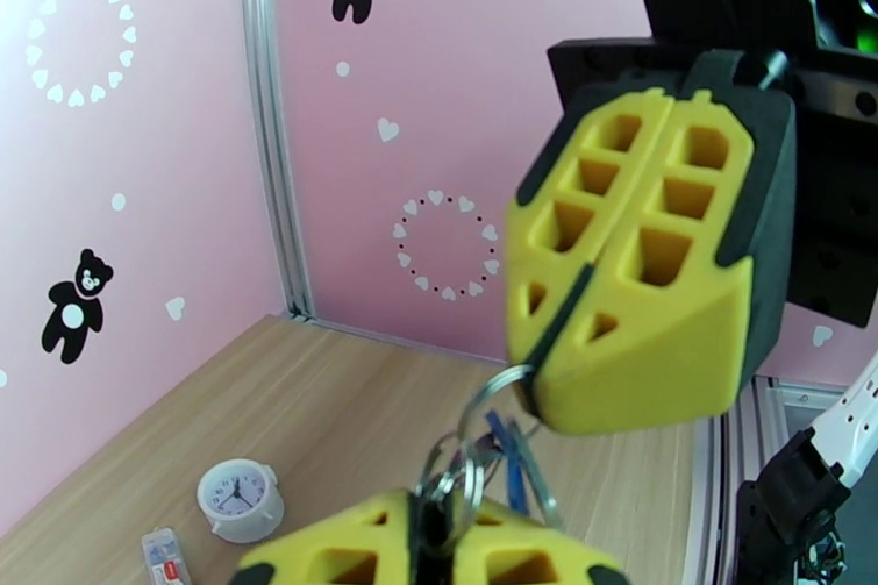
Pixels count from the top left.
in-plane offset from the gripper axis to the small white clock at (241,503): Left by 19.3 centimeters and down by 32.3 centimeters.
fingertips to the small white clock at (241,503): 43.1 centimeters.
